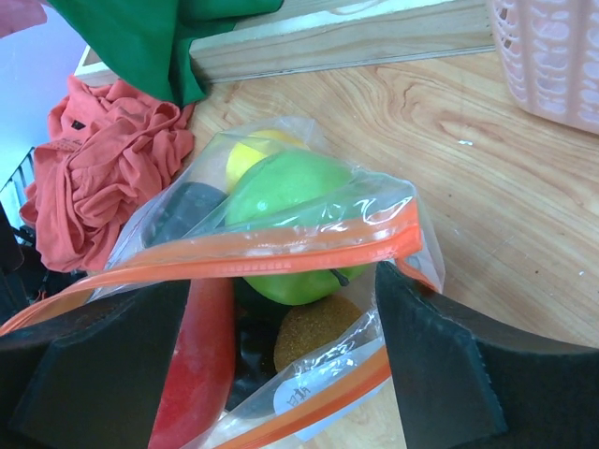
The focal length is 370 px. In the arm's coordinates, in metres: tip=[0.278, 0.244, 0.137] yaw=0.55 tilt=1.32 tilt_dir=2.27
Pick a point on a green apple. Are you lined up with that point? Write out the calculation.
Green apple: pixel (290, 178)
Spot straight below the gripper: (281, 269)
Offset right in the picture ≈ -0.005 m (as if seen from straight overhead; perspective puts the point's pixel right of the landing spot)
Offset up in the picture ≈ 0.053 m
Picture right, in the arm's axes = (cos(yaw), sin(yaw)) = (cos(0.55), sin(0.55)) = (0.853, 0.523)
Picture up, in the arm's axes = (-sin(yaw), cos(yaw)) = (-0.523, 0.853)
Move = offset right × picture right + offset up × picture up = -0.005 × (0.853, 0.523) + 0.053 × (-0.523, 0.853) = (-0.032, 0.043) m
Target = tip + move = (0.278, 0.244) + (-0.032, 0.043) = (0.246, 0.287) m
Length of the move = √((-0.032)² + 0.043²) = 0.054 m
Lined up (within 0.02 m)? 0.054 ≥ 0.02, so no
